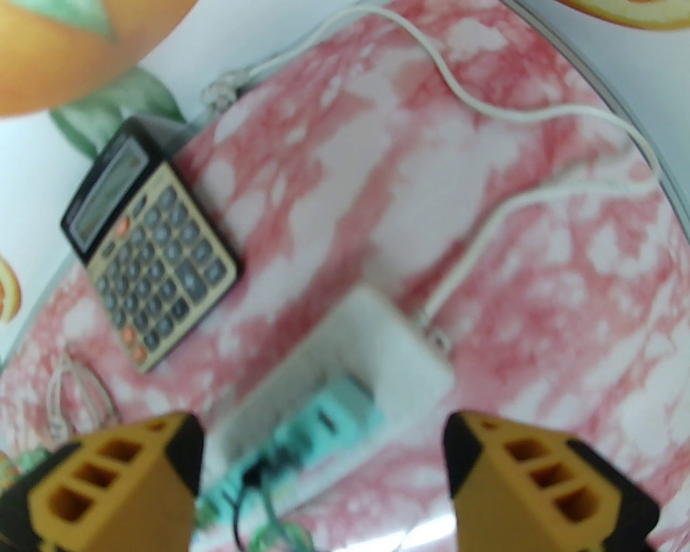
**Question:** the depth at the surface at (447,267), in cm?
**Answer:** The depth is 21.2 centimeters.

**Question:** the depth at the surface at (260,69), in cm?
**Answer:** The depth is 27.7 centimeters.

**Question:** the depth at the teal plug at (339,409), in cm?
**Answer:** The depth is 15.0 centimeters.

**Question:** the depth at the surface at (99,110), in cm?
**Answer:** The depth is 24.2 centimeters.

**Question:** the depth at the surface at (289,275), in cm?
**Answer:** The depth is 24.6 centimeters.

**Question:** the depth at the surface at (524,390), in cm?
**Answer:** The depth is 18.6 centimeters.

